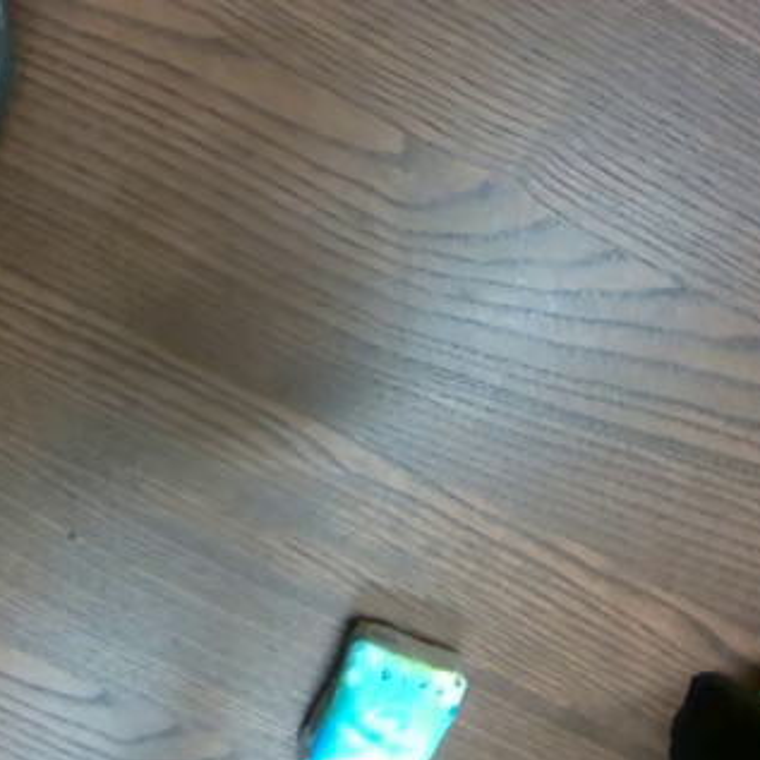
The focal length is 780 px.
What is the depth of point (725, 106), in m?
0.307
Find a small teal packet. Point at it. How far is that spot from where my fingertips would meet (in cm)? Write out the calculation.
Where the fingertips would meet: pixel (293, 709), depth ≈ 9.5 cm
Small teal packet: pixel (384, 715), depth ≈ 33.8 cm
Forward = object depth - fingertip depth = 33.8 - 9.5 = 24.3 cm
Right of the fingertips ≈ 3.7 cm
Down from the fingertips ≈ 8.9 cm
Distance = sqrt(forward^2 + right^2 + down^2) = sqrt(24.3^2 + 3.7^2 + 8.9^2) = 26.1 cm
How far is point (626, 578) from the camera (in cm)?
35.3
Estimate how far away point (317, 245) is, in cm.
32.2
